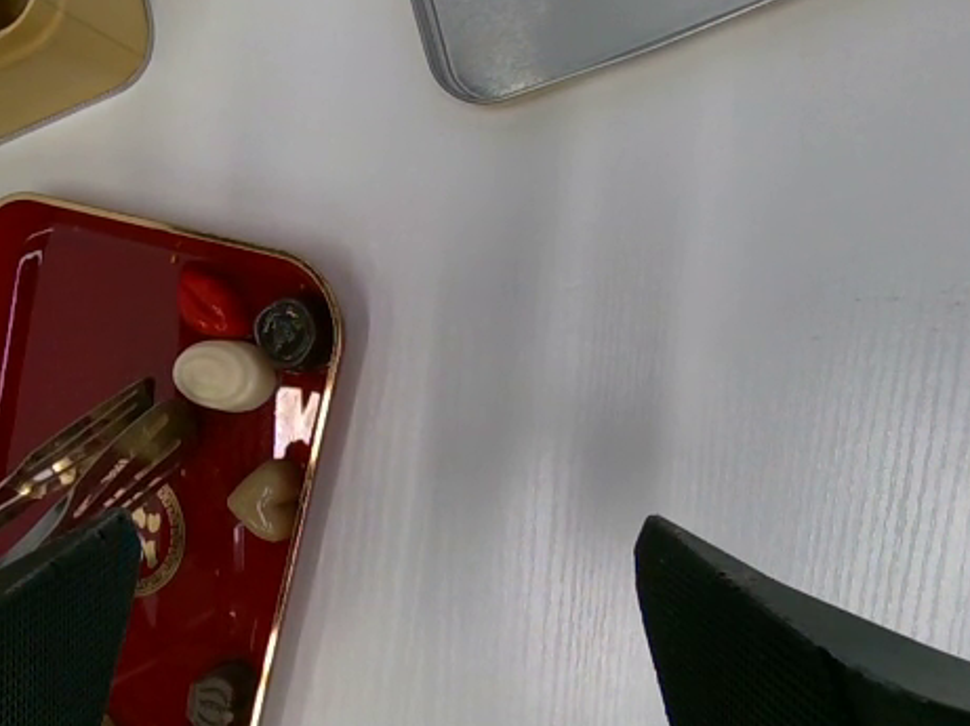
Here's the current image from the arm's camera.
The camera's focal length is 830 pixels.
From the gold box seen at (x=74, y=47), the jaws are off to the right as seen in the photo.
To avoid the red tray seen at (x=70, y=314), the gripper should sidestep right.
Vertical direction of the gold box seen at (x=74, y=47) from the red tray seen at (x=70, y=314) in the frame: up
